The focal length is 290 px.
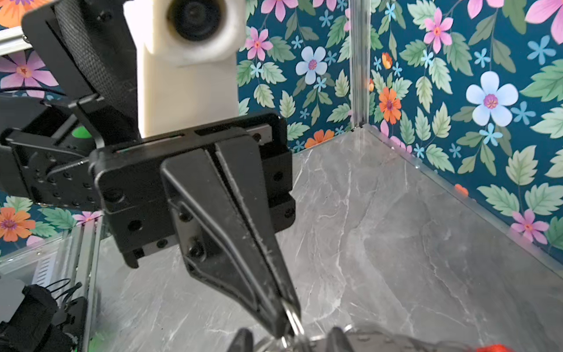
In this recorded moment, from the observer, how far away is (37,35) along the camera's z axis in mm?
179

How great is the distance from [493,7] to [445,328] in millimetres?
448

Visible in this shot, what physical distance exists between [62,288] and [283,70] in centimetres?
64.2

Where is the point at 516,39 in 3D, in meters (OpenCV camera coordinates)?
(0.342, -0.187, 0.420)

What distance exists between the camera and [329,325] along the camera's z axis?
446mm

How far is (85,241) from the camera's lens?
0.67 metres

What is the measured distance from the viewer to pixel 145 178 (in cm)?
13.8

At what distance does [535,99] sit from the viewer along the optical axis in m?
0.42

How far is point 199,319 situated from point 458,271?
42.7cm

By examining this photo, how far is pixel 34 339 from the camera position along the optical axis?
406 mm

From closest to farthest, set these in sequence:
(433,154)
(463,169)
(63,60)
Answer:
1. (63,60)
2. (463,169)
3. (433,154)

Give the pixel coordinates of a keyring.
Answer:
(392,350)

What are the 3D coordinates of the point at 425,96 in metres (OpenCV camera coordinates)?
(0.306, -0.158, 0.618)

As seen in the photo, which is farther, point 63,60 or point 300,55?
point 300,55

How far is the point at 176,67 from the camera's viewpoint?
0.13 m

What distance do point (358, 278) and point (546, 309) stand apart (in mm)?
257

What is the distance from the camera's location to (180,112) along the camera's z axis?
14.5 cm

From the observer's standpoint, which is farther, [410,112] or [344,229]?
[410,112]
